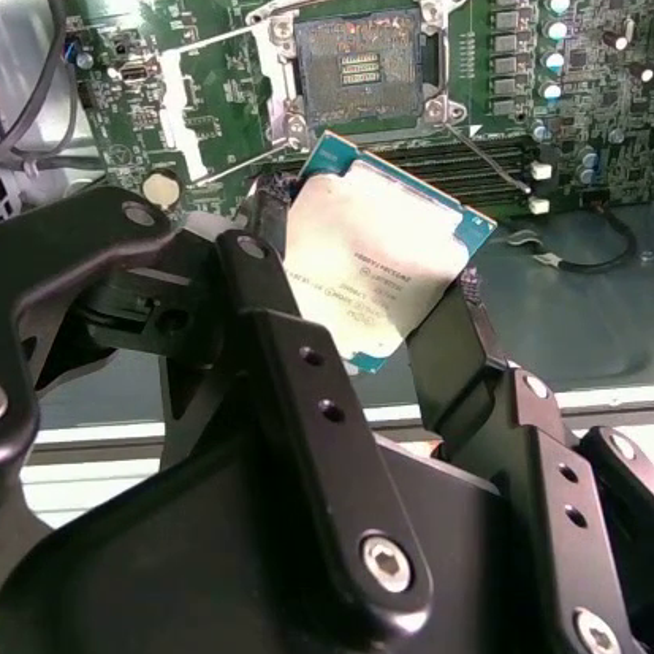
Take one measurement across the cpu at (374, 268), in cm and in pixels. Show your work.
Real span ≈ 4.1 cm
Edge pixels: (287, 219), (436, 302)
Span in the image = √((436 - 287)² + (302 - 219)²) = 171 px
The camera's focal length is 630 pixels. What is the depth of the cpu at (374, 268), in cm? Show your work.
Distance from the camera = focal length · real span / span in the image = 630 · 4.1 / 171 = 15.1 cm
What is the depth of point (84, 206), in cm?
10.1
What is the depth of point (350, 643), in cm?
6.0
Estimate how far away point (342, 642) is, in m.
0.06
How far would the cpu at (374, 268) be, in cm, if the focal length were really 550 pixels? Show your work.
Distance from the camera = focal length · real span / span in the image = 550 · 4.1 / 171 = 13.2 cm
